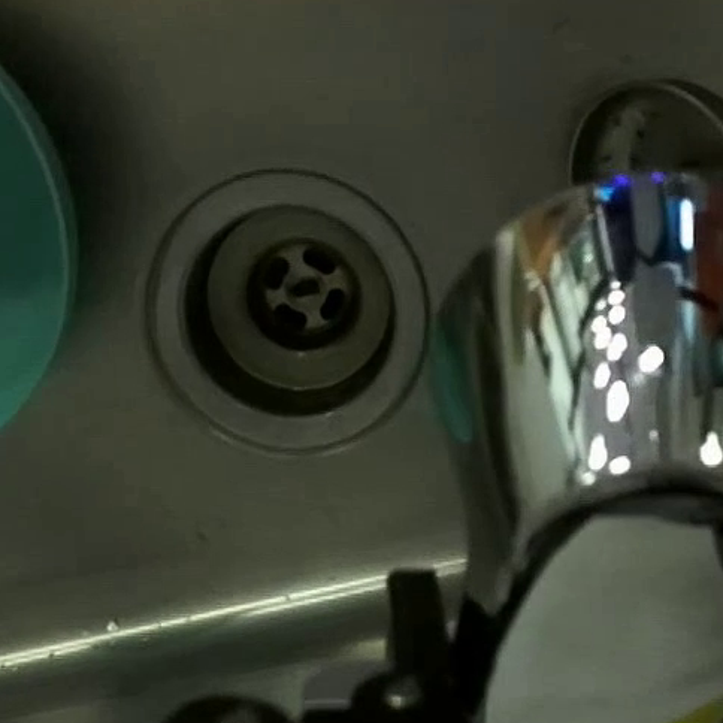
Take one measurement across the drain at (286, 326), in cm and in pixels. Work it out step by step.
True size ≈ 11.3 cm
Opposite edges: (286, 172), (286, 450)
Size in the image = 450 - 172 = 278 px
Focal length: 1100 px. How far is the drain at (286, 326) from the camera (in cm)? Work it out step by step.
Depth = focal length * true size / size in the image = 1100 * 11.3 / 278 = 44.7 cm
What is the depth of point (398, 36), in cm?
40.0
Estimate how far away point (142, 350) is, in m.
0.454
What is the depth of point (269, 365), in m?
0.453
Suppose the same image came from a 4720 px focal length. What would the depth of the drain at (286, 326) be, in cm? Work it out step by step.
Depth = focal length * true size / size in the image = 4720 * 11.3 / 278 = 191.9 cm
